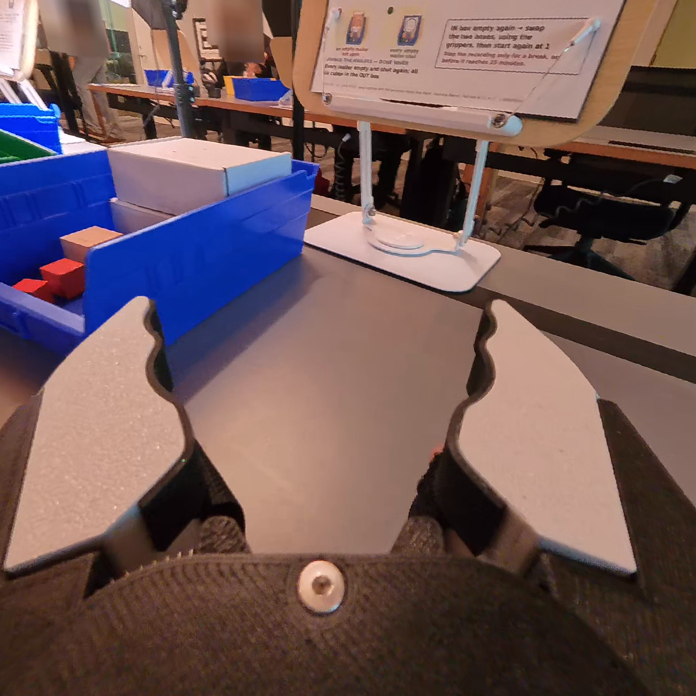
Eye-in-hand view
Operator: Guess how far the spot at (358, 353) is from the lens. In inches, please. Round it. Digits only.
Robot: 13
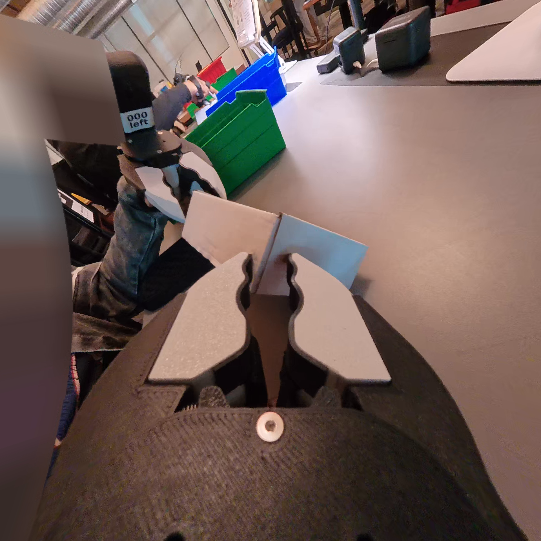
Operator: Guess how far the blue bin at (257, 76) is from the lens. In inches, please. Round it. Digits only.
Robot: 28
